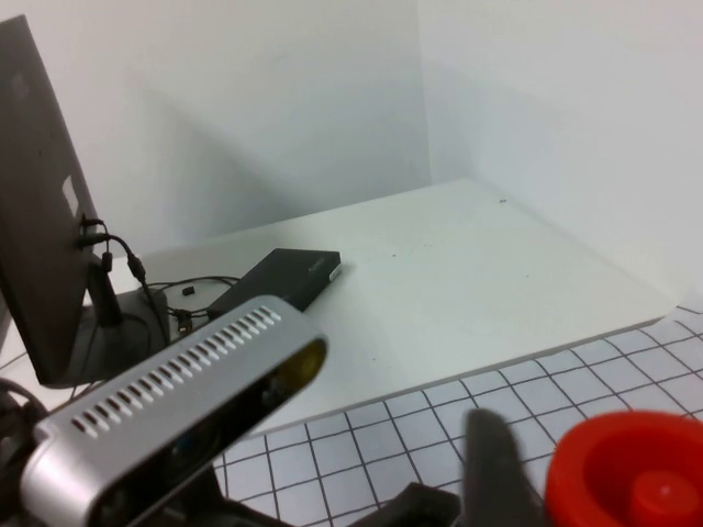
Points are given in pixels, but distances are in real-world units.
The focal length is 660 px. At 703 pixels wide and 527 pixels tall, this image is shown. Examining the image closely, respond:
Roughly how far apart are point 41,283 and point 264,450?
234 millimetres

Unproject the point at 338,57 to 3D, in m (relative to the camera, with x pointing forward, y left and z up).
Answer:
(1.072, 0.007, 0.346)

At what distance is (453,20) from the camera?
990 mm

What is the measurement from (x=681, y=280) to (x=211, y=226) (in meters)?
0.745

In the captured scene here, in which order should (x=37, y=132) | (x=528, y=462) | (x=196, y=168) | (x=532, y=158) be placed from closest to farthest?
(x=528, y=462)
(x=37, y=132)
(x=532, y=158)
(x=196, y=168)

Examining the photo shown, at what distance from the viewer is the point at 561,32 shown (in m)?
0.750

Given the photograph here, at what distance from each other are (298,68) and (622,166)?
21.59 inches

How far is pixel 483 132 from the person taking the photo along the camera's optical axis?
0.994m

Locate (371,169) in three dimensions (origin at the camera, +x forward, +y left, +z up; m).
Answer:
(1.182, -0.051, 0.183)

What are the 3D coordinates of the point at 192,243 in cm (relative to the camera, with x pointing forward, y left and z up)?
(105.9, 24.0, 4.6)

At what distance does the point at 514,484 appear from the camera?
0.280 feet

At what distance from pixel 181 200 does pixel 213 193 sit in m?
0.053

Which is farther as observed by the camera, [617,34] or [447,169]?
[447,169]

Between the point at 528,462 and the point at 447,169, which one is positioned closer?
the point at 528,462

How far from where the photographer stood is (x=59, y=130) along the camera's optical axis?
75.2 cm

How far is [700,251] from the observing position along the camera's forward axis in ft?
2.093

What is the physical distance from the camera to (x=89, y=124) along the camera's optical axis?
3.333 feet

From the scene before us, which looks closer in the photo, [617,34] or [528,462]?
[528,462]

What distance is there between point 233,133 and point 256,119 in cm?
4.4

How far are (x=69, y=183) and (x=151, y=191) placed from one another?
35.9cm

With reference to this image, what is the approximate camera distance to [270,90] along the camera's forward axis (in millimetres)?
1064

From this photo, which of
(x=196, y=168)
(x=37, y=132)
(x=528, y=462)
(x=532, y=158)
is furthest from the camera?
(x=196, y=168)

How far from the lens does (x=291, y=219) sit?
1.074 metres
